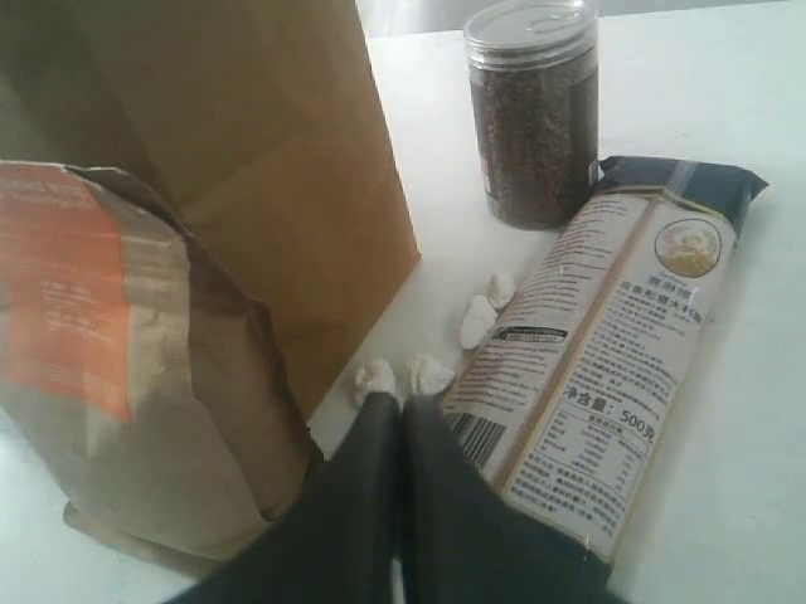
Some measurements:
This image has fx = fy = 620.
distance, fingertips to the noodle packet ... 0.18 m
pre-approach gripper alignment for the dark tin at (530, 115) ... 0.08 m right, then 0.03 m up
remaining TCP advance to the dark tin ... 0.26 m
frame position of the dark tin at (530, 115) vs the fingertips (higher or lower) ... higher
